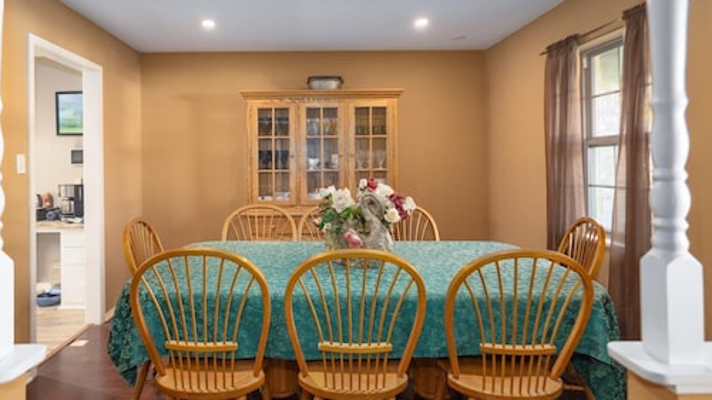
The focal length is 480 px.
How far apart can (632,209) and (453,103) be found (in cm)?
246

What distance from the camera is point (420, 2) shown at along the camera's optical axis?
3413mm

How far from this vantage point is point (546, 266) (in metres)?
2.39

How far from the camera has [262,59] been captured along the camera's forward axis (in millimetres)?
4686

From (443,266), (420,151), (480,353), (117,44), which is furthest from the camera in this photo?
(420,151)

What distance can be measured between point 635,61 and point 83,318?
4.39 m

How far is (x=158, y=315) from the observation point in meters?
1.88

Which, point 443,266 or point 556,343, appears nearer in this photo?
point 556,343

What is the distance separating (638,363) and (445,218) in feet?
12.5

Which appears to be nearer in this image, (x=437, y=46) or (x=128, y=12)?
(x=128, y=12)

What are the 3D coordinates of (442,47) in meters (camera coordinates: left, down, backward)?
(-0.83, -1.48, -4.71)

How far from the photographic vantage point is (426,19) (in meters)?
3.80

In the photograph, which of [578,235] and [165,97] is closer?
[578,235]

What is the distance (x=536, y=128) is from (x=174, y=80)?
3380mm

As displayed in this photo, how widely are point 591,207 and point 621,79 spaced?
0.94m

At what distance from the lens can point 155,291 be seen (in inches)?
77.8

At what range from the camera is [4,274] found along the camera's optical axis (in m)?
1.11

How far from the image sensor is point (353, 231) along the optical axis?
7.73 feet

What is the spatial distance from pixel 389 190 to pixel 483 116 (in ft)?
9.14

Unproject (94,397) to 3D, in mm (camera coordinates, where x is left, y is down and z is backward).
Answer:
(1414, 1069, -2529)

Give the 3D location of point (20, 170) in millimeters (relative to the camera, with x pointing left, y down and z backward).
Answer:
(2017, -180, -2763)

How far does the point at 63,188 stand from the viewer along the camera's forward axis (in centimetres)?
460

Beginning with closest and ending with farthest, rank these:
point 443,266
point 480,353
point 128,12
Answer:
point 480,353 → point 443,266 → point 128,12
